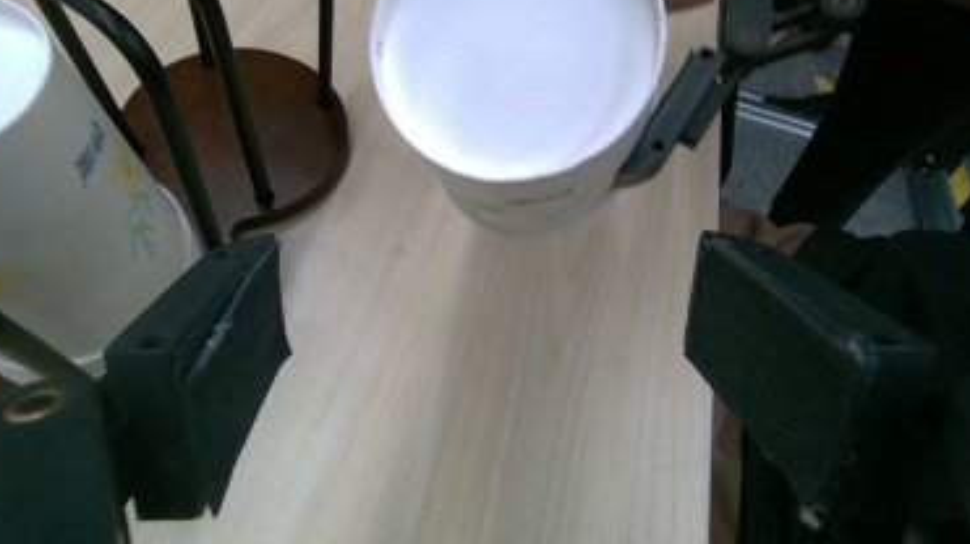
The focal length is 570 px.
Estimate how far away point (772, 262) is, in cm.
8.2
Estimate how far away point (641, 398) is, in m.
0.24
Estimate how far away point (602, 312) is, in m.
0.26
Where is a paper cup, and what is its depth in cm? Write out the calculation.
Pixel: (518, 35)
Edge pixels: (375, 73), (660, 73)
Size in pixels = 660 - 375 = 285 px
Physical size: about 5.2 cm
Depth = focal length * physical size / size in pixels = 570 * 5.2 / 285 = 10.4 cm
